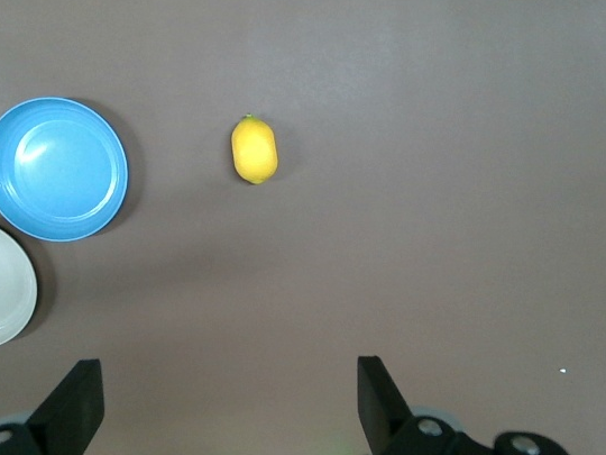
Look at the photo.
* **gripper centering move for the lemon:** right by 0.006 meters, up by 0.101 meters
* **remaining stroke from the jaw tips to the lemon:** 0.408 meters
